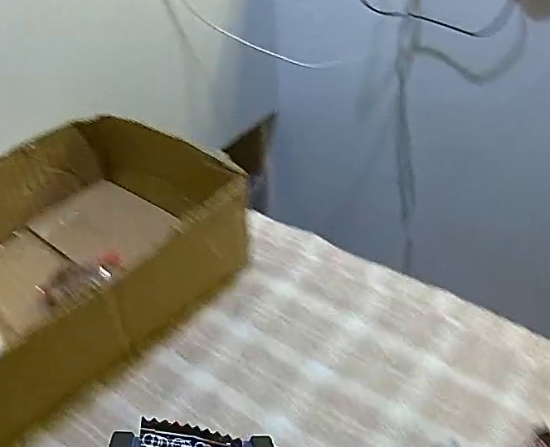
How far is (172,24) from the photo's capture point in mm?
545

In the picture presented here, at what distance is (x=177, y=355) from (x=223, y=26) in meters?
0.49

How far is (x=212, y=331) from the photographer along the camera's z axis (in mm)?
277

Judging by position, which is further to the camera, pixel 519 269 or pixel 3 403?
pixel 519 269

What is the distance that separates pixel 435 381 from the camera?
9.87 inches

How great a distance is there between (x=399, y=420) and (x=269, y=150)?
25.86 inches

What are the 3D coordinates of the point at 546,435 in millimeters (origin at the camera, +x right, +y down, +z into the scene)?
(139, 95, 211)

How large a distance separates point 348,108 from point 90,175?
1.448 ft

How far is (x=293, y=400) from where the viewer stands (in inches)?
9.55

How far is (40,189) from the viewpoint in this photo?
35.6 cm

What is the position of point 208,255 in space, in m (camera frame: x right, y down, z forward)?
(-0.036, 0.018, 0.279)

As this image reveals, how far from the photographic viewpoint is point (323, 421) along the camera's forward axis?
0.764ft

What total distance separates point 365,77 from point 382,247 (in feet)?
0.90

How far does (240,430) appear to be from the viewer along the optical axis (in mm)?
228

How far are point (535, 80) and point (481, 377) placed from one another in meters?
0.45

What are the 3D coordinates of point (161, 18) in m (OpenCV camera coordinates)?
(-0.115, -0.232, 0.527)

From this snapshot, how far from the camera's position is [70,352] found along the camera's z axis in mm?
223

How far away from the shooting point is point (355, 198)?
0.80 metres

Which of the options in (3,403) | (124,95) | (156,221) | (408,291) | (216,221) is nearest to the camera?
(3,403)

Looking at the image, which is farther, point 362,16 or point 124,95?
point 362,16

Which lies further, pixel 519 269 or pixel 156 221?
pixel 519 269

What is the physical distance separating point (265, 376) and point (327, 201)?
1.968 ft

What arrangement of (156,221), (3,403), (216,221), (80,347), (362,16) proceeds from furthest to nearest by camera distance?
1. (362,16)
2. (156,221)
3. (216,221)
4. (80,347)
5. (3,403)
